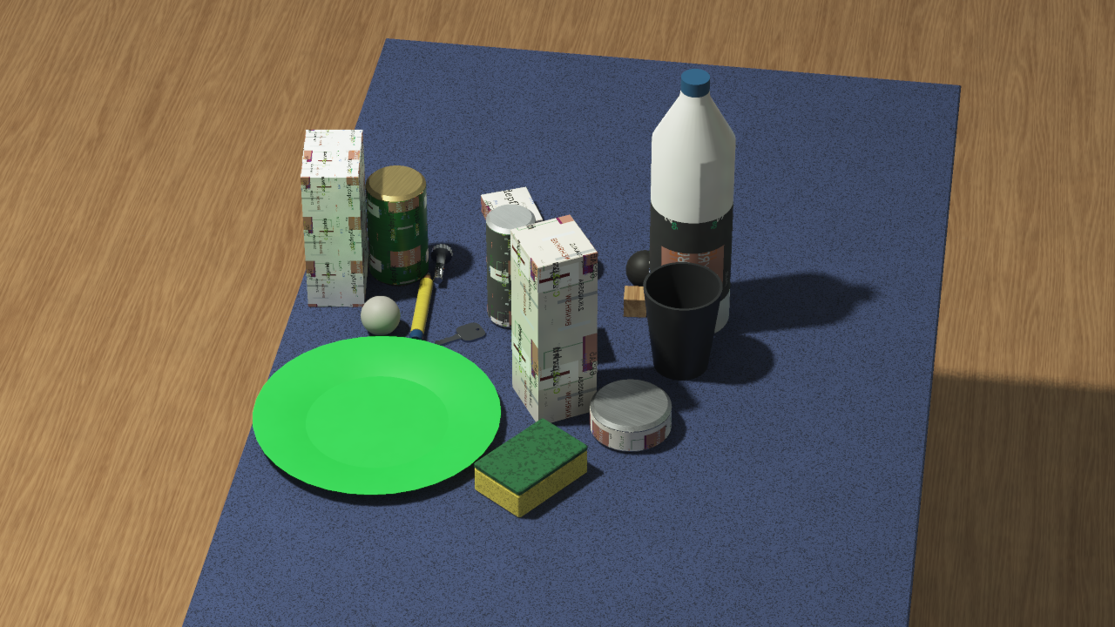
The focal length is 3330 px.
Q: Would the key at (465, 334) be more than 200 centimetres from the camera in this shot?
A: Yes.
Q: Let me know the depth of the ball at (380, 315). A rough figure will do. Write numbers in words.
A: Three hundred fifty-eight centimetres.
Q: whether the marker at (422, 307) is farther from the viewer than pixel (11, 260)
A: No.
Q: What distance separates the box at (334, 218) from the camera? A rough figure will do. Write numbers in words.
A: Three hundred fifty-seven centimetres.
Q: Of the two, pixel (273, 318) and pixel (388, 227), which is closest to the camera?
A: Pixel (388, 227).
